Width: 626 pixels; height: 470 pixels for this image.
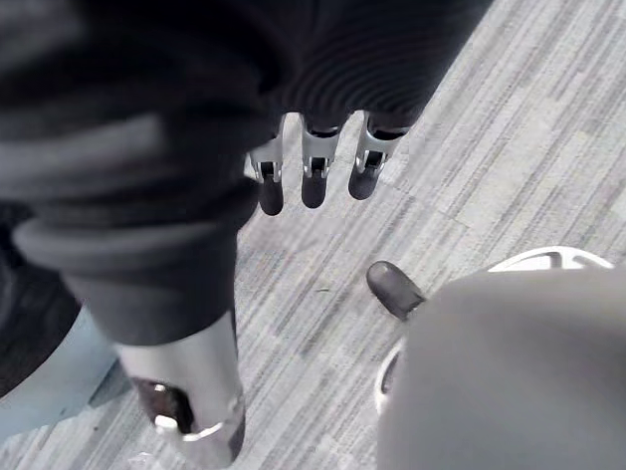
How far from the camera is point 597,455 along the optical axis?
96mm

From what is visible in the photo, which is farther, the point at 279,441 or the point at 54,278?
the point at 279,441

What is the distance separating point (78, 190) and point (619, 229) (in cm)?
71.0

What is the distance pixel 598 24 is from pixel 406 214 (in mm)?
500

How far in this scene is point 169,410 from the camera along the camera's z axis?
6.8 cm

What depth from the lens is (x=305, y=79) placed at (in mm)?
70

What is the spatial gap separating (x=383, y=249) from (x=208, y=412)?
0.54 m

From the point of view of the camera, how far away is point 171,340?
62mm

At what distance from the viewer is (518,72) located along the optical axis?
58.8 cm

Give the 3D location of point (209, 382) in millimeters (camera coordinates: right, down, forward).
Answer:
(-25, 36, 71)

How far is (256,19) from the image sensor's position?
1.64 inches

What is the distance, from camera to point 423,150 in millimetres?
606

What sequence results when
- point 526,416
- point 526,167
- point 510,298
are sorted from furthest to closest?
point 526,167
point 510,298
point 526,416

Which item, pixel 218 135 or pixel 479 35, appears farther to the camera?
pixel 479 35

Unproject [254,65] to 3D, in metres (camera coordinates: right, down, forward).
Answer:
(-0.009, -0.026, 0.046)

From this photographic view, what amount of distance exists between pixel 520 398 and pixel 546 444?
17 millimetres

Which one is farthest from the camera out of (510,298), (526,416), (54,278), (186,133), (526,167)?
(526,167)

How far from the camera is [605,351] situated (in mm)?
114

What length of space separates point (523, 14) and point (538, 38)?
62mm

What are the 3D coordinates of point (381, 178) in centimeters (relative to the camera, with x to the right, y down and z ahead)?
(13.9, -11.4, 61.5)

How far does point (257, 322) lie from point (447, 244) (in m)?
0.41

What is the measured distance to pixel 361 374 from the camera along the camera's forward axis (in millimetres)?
554

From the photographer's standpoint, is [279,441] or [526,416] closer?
[526,416]
